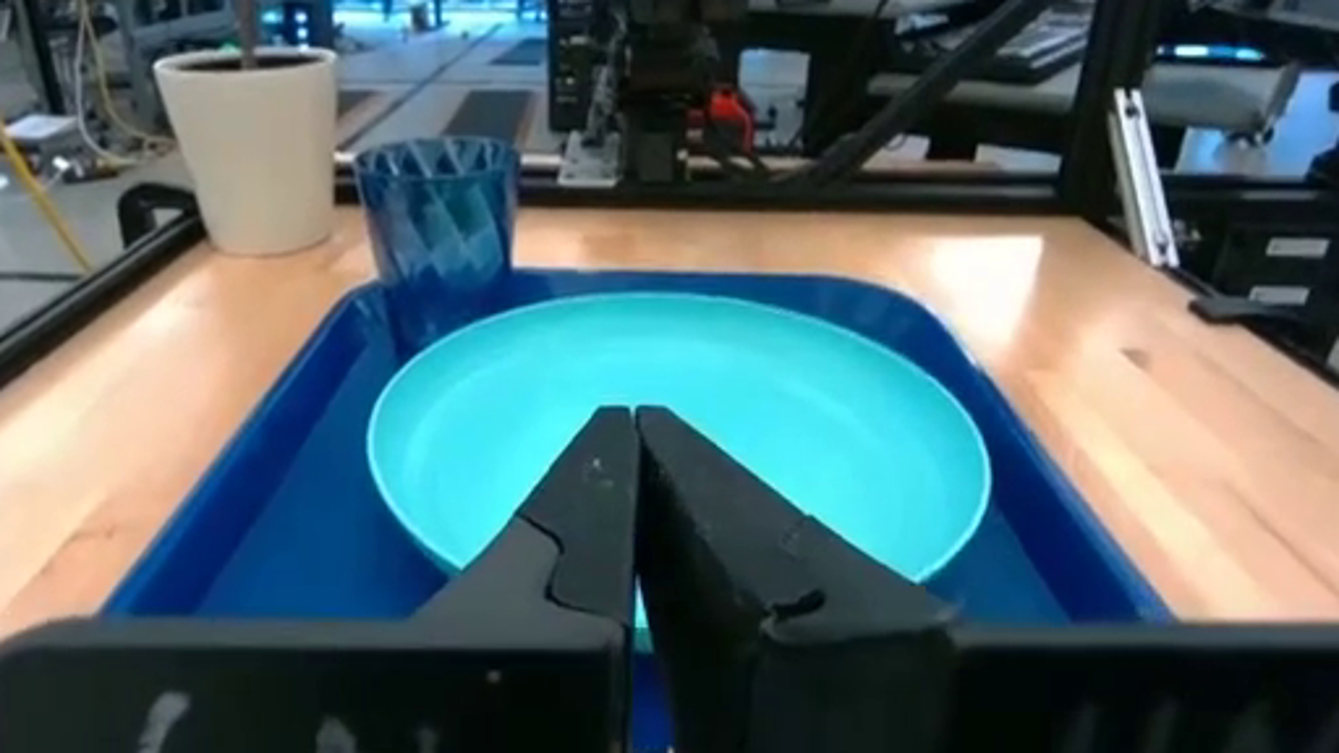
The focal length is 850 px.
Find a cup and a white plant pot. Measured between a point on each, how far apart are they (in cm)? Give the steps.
Cup: pixel (440, 181), depth ≈ 43.7 cm
White plant pot: pixel (249, 116), depth ≈ 58.5 cm
Offset across the image ≈ 16.8 cm
Depth offset = 58.5 - 43.7 = 14.8 cm
Straight-line distance = √(offset across the image² + depth offset²) = √(16.8² + 14.8²) = 22.4 cm
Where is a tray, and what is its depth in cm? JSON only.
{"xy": [283, 547], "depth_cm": 33.7}
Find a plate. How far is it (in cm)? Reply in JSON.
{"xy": [806, 398], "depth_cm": 41.5}
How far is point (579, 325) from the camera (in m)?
0.461
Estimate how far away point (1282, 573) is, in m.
0.319
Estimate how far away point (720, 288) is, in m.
0.541
